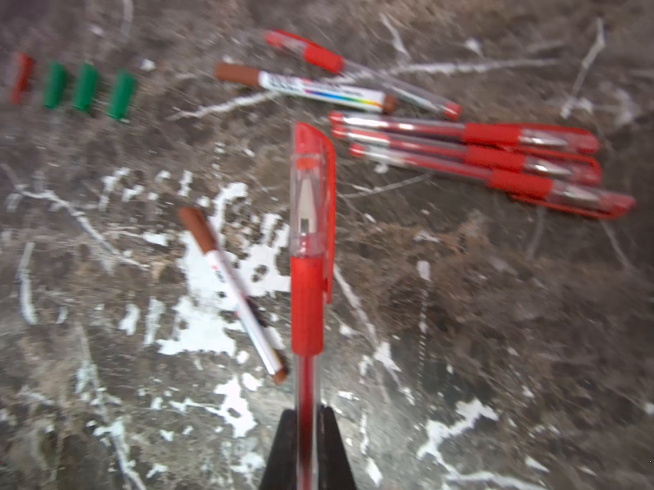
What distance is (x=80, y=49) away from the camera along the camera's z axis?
0.846 ft

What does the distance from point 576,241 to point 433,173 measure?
0.271 feet

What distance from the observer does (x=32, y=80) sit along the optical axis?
0.27 m

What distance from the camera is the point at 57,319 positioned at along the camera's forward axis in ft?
0.77

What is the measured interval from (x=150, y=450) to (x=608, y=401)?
298 mm

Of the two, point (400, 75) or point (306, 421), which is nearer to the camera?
point (306, 421)

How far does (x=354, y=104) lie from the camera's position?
0.625ft

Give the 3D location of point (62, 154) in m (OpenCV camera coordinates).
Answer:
(-0.263, -0.084, 0.251)

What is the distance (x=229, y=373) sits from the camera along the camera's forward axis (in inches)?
7.78

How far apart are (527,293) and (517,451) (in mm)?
81

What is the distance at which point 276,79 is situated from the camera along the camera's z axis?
7.87 inches

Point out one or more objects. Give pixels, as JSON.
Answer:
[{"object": "red pen", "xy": [306, 305]}]

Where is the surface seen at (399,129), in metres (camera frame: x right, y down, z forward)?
(0.046, -0.070, 0.183)

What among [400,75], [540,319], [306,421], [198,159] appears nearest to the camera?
[306,421]

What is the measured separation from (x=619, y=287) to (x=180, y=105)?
317mm

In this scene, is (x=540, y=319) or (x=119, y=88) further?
(x=119, y=88)

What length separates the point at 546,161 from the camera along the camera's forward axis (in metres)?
0.16

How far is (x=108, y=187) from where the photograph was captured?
236 mm
